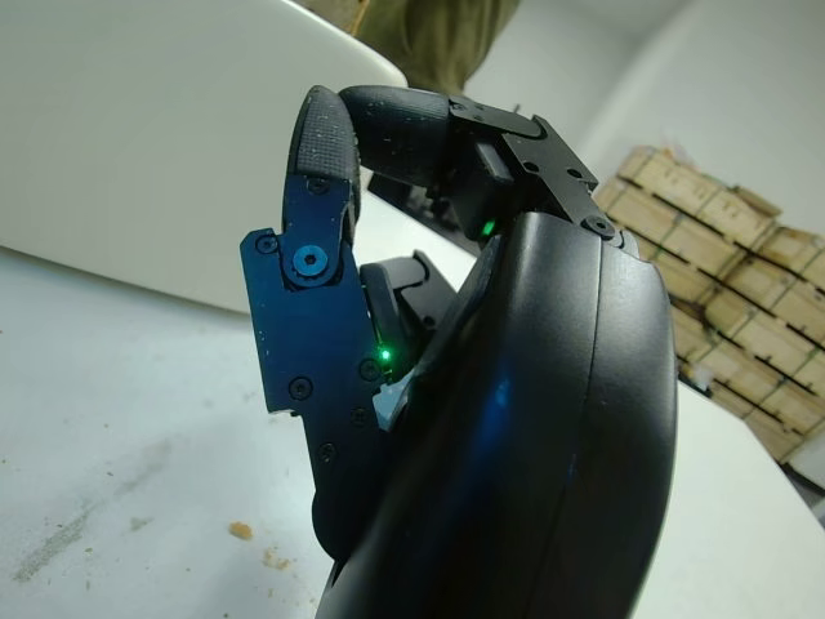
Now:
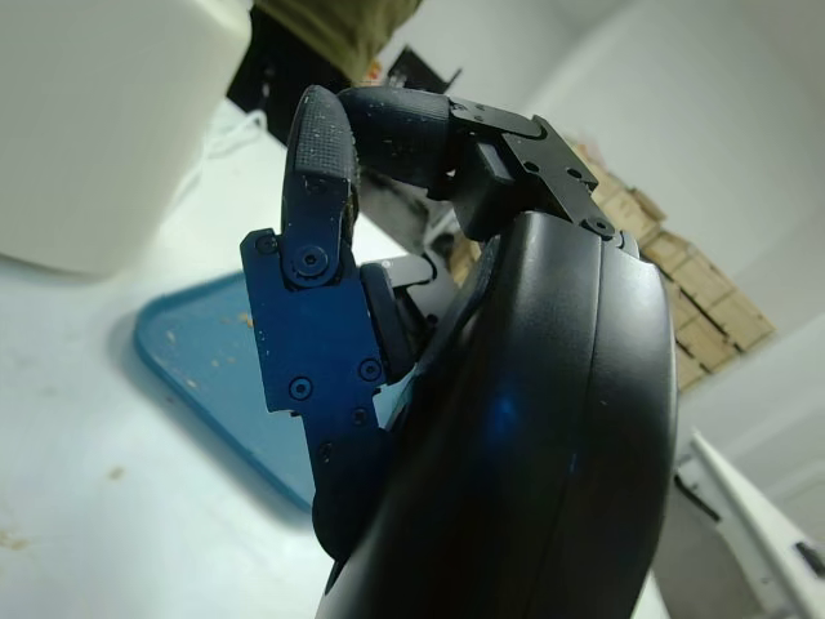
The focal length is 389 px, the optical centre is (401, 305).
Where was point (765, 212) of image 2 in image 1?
out of view
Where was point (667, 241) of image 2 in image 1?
[788, 237]
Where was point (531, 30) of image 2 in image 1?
[586, 54]
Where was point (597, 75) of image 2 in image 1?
[667, 80]
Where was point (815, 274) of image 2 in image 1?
out of view
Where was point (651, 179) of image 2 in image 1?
[754, 173]
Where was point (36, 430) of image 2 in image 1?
[269, 455]
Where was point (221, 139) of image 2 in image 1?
hidden
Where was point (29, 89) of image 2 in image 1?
[246, 161]
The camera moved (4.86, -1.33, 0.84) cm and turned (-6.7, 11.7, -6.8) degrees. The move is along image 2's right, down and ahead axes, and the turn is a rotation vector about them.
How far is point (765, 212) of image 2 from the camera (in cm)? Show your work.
In image 1: out of view, so can't triangulate
Estimated depth ≈ 253.0 cm
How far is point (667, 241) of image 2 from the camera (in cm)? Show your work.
In image 1: (788, 237)
Lens distortion: too large to triangulate
Estimated depth ≈ 249.0 cm
